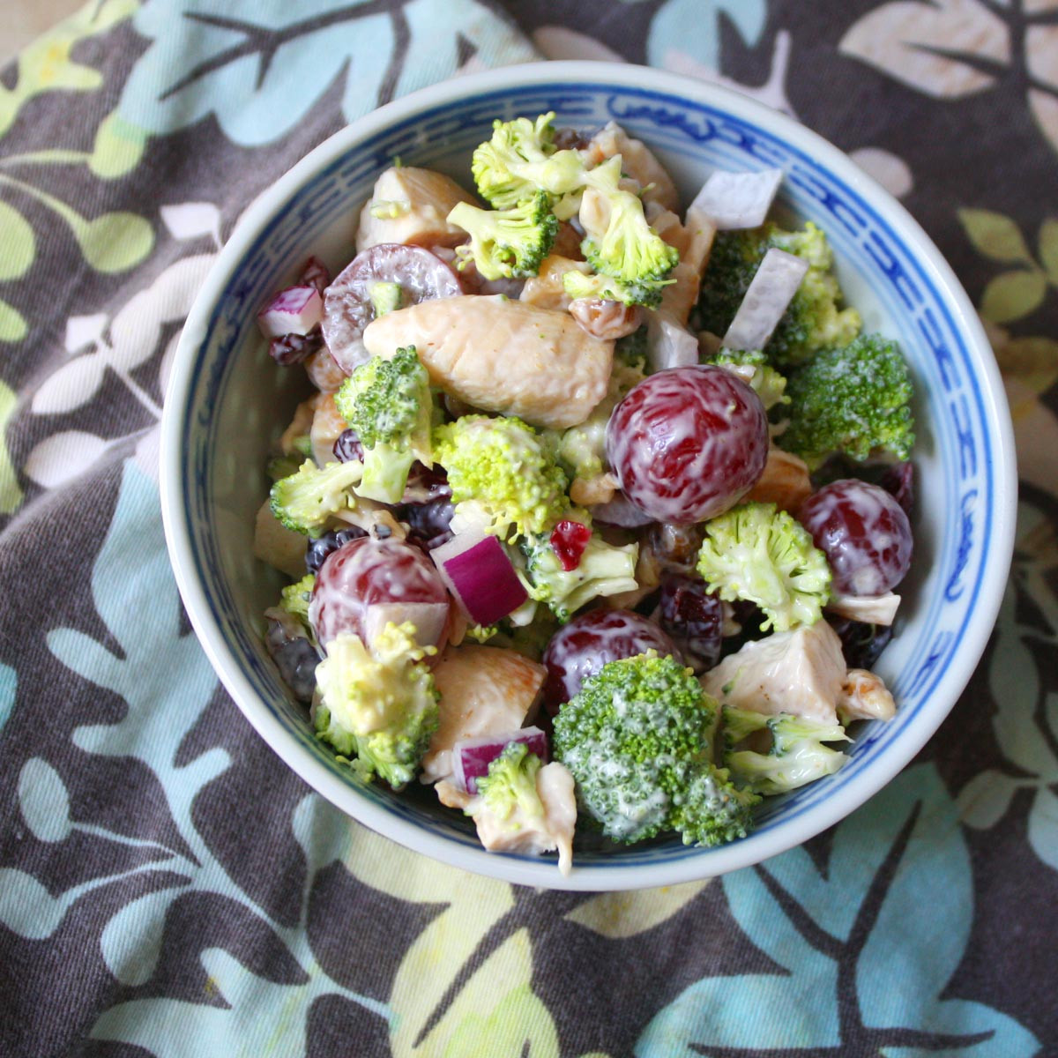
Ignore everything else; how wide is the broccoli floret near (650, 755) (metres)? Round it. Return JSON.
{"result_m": 0.03}
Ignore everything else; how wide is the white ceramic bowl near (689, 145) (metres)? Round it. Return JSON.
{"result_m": 0.12}
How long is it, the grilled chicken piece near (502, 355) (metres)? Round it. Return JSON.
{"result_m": 0.03}
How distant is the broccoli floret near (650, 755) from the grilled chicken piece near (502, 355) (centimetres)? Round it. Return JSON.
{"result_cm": 6}
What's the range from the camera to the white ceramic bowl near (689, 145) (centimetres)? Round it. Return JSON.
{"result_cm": 23}
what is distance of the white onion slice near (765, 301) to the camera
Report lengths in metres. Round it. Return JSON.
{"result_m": 0.22}
